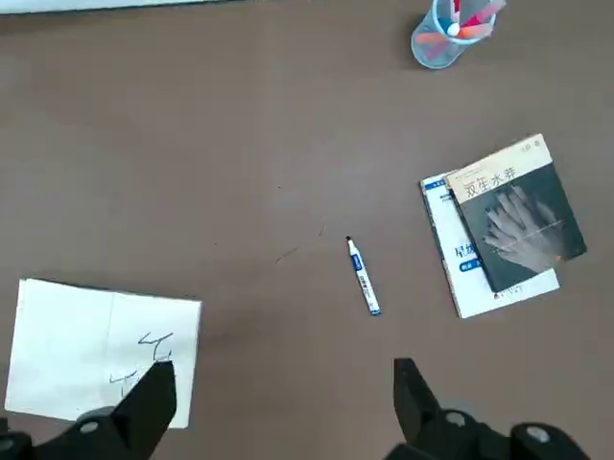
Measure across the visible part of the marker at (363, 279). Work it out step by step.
Actual size: about 13.6 cm
Edges: (348, 236), (376, 314)
Size in pixels = sqrt((376 - 348)^2 + (314 - 236)^2) = 83 px
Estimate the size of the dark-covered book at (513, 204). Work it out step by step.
Actual size: about 20.8 cm
Edges: (492, 154), (542, 271)
Size in pixels = sqrt((542 - 492)^2 + (271 - 154)^2) = 127 px
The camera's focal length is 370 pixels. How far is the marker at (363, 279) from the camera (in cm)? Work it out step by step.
Depth = focal length * actual size / size in pixels = 370 * 13.6 / 83 = 60.6 cm
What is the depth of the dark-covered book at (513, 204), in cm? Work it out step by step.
Depth = focal length * actual size / size in pixels = 370 * 20.8 / 127 = 60.6 cm
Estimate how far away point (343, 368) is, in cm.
61.7
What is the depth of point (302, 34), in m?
0.59
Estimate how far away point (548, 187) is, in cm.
58.5
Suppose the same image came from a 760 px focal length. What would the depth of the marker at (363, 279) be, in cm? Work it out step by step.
Depth = focal length * actual size / size in pixels = 760 * 13.6 / 83 = 124.5 cm
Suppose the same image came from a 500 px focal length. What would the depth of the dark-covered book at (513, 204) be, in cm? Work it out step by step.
Depth = focal length * actual size / size in pixels = 500 * 20.8 / 127 = 81.9 cm
